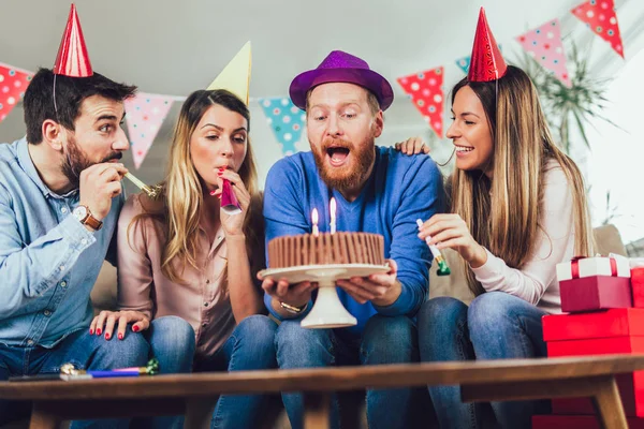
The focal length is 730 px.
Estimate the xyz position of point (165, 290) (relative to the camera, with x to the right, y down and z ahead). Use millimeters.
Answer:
(-443, 215, 2062)

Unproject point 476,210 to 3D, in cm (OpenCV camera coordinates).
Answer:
(43, -1, 204)

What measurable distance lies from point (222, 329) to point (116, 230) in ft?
1.37

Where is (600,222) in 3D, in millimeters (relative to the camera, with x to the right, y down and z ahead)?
(1501, 43, 3914)

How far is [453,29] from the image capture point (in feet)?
14.3

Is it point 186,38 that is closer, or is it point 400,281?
point 400,281

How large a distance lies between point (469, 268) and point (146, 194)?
3.13 ft

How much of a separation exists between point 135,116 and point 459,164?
128 cm

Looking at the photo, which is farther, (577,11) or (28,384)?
(577,11)

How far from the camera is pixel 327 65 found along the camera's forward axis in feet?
6.75

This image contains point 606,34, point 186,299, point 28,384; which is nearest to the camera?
point 28,384

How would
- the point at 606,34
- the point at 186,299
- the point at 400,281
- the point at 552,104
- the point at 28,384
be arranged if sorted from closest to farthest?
the point at 28,384
the point at 400,281
the point at 186,299
the point at 606,34
the point at 552,104

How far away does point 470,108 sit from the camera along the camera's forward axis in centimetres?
206

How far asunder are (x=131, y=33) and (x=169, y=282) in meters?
2.61

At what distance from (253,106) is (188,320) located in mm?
2819

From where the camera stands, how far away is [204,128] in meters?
2.17

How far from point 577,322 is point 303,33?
326 centimetres

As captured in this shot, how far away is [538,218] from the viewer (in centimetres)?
191

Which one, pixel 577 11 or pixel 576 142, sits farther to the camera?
pixel 576 142

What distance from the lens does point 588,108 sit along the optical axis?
4047 mm

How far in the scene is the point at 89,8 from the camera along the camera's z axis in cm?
410

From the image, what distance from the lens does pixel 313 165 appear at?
207 centimetres

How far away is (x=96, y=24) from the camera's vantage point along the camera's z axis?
13.6ft
